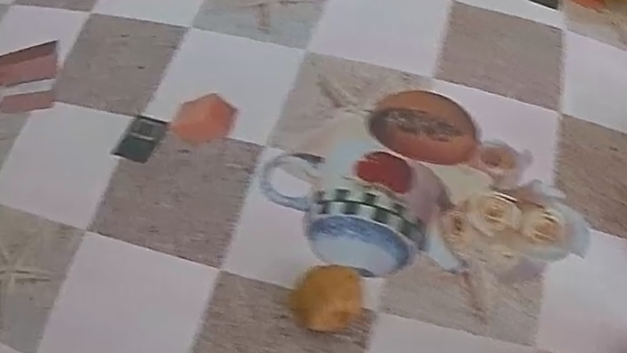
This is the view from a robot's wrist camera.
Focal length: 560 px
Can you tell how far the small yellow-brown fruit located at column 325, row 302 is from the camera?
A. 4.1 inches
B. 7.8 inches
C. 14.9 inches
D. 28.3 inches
B.
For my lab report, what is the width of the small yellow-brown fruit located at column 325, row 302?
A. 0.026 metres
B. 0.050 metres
A.
